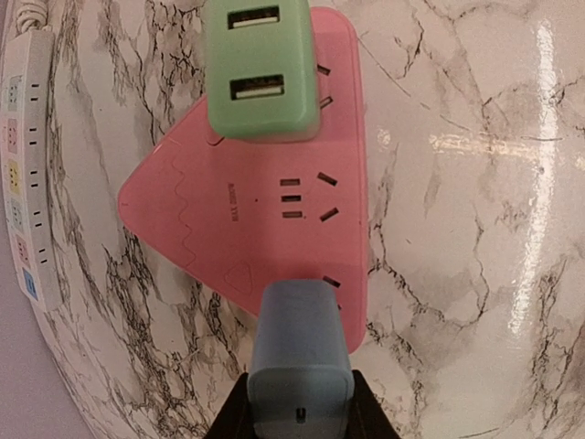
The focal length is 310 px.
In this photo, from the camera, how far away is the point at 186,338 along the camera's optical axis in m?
0.215

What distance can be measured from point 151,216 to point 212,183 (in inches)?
1.39

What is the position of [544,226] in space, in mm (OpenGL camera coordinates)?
(117, 0, -115)

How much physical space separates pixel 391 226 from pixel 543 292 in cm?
9.0

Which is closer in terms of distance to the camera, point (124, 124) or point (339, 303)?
point (339, 303)

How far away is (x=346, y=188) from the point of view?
0.114 m

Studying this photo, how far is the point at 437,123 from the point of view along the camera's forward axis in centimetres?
12.2

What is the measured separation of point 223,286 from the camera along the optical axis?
0.132 m

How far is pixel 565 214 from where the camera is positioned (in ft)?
0.358

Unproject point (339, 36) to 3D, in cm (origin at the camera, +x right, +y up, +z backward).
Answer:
(1.5, 7.1, -10.0)

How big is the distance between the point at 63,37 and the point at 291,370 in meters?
0.322

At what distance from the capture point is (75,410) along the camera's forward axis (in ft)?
1.373

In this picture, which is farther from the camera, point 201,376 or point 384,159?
point 201,376

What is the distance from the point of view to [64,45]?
0.191m

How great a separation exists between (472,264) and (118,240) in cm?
23.9

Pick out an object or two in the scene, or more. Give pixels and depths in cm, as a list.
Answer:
- blue-grey plug (300,347): 7.5 cm
- pink triangular socket block (228,229): 12.5 cm
- green USB adapter (260,69): 6.4 cm

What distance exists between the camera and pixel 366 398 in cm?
7.4

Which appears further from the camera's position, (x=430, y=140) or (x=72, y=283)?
(x=72, y=283)
